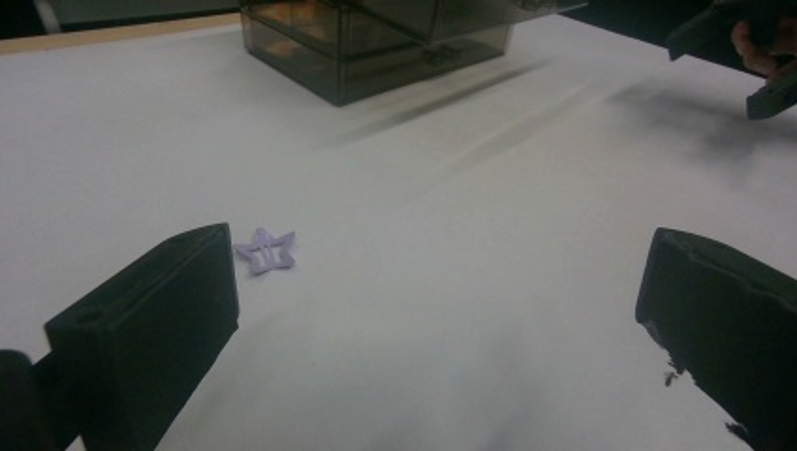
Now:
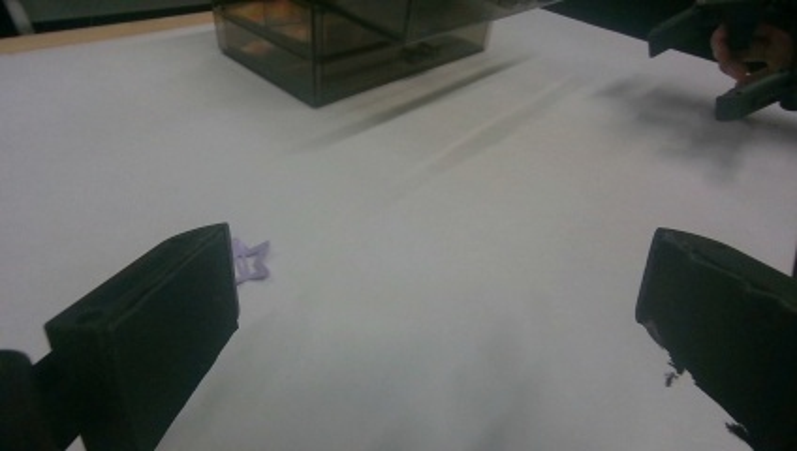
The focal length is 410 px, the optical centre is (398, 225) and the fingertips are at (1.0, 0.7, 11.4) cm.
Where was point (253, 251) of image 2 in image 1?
[279, 241]
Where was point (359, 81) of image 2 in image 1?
[383, 81]
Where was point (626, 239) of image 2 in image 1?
[637, 240]
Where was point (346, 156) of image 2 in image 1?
[368, 154]
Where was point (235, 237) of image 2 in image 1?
[261, 229]
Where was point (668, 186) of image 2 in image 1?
[680, 189]
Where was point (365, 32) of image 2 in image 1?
[391, 33]
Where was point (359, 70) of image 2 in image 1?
[382, 71]
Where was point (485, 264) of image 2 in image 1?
[499, 263]
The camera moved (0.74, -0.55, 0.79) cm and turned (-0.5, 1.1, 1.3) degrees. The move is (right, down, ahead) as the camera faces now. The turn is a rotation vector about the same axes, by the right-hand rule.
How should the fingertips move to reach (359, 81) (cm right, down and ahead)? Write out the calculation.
In image 1: (383, 81)
Lens distortion: small, but there's too little parallax to triangulate reliably
Depth ≈ 32.1 cm
Right of the camera = (x - centre x) × depth / focal length = (359 - 398) × 32.1 / 410 = -3.1 cm
Down from the camera = (y - centre y) × depth / focal length = (81 - 225) × 32.1 / 410 = -11.3 cm
From the fingertips = (right, down, depth) - fingertips = (-3.1, -11.3, 32.1) - (1.0, 0.7, 11.4) = (-4.1, -12.0, 20.7) cm
Between the fingers? no
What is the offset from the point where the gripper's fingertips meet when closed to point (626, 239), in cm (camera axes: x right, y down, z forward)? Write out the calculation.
In image 1: (637, 240)
Lens distortion: small
Without the rotation = (637, 240) rotated by (0.5, -1.1, -1.3) degrees = (627, 231)
Parallax in y = 231 - 239 = -8 px, too small to triangulate
Depth ≈ 23.3 cm
Right of the camera = (x - centre x) × depth / focal length = (626 - 398) × 23.3 / 410 = 13.0 cm
Down from the camera = (y - centre y) × depth / focal length = (239 - 225) × 23.3 / 410 = 0.8 cm
From the fingertips = (right, down, depth) - fingertips = (13.0, 0.8, 23.3) - (1.0, 0.7, 11.4) = (12.0, 0.1, 11.9) cm
Between the fingers? no
